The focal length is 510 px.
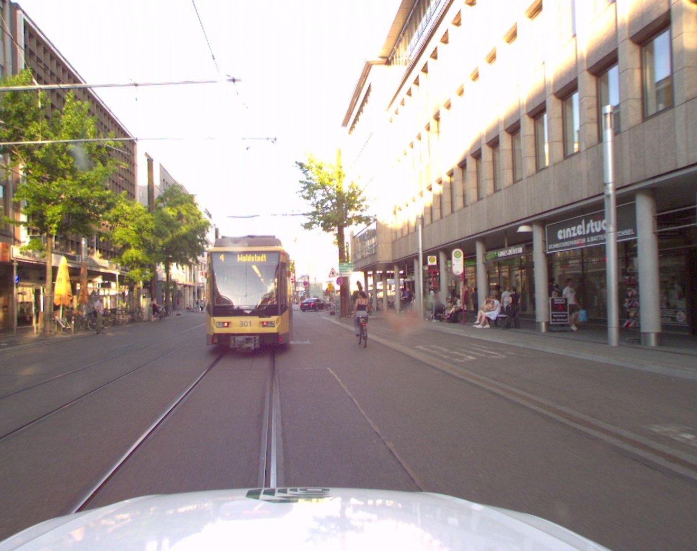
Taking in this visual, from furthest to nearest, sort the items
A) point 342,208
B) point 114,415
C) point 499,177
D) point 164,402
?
point 342,208, point 499,177, point 164,402, point 114,415

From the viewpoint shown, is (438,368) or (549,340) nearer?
(438,368)

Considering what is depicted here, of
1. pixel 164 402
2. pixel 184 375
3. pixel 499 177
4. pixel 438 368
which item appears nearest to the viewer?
pixel 164 402

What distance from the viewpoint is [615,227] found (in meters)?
13.8

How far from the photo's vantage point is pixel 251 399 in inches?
303

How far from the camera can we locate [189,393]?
8240mm

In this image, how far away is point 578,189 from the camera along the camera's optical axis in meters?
15.8

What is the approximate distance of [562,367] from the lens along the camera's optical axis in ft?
35.8

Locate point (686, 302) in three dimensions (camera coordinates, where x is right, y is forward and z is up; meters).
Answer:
(9.98, 16.98, -0.83)

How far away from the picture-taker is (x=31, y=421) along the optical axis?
6197 mm

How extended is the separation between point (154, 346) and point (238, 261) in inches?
232

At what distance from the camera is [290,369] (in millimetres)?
10768

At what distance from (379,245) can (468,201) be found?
1538 centimetres

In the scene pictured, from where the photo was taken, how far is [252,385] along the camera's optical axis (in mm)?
8935

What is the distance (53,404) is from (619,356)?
10693 mm

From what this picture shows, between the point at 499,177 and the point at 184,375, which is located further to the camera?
the point at 499,177

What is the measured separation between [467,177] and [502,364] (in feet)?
45.7

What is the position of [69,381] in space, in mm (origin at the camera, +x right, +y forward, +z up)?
(-5700, 9684, -2120)

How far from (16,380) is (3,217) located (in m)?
19.5

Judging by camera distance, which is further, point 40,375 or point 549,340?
point 549,340

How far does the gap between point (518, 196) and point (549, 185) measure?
2.09 m

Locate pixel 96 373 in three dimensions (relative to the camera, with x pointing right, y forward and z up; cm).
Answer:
(-561, 1065, -215)

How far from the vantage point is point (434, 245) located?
29.0 meters
